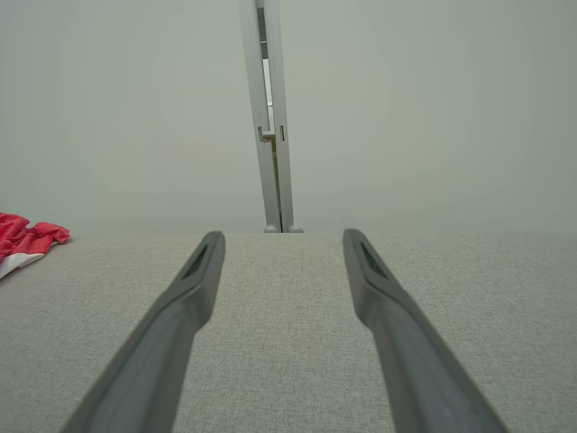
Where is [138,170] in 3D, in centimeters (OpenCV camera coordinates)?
(-42.3, -13.0, 81.1)

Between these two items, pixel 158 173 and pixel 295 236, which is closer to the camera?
pixel 295 236

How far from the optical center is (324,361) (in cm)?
25.8

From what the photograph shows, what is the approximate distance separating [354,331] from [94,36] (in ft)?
2.82

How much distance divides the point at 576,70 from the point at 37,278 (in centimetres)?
102.5

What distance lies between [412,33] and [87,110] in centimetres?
80.9

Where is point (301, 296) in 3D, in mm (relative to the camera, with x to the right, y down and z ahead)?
(14, 90, 336)

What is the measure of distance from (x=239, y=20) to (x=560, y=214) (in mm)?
850

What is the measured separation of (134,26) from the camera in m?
0.66

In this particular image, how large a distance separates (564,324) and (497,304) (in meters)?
0.06

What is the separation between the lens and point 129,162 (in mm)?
805

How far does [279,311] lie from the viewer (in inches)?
12.43

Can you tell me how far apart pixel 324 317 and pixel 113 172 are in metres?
0.79

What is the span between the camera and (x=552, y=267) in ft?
1.21

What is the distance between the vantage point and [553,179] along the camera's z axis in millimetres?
672

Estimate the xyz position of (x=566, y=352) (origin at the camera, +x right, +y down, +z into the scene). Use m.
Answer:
(0.237, 0.116, 0.254)

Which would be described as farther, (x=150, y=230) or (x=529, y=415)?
(x=150, y=230)

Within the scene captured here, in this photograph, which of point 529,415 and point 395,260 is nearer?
point 529,415

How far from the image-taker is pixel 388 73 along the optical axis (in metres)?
0.63

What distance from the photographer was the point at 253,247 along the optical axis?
45.8 centimetres

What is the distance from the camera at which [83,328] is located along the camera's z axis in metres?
0.31

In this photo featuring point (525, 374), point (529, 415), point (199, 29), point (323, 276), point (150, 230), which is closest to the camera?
point (529, 415)

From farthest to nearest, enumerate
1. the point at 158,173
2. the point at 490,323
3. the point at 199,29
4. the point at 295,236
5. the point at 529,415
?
1. the point at 158,173
2. the point at 199,29
3. the point at 295,236
4. the point at 490,323
5. the point at 529,415
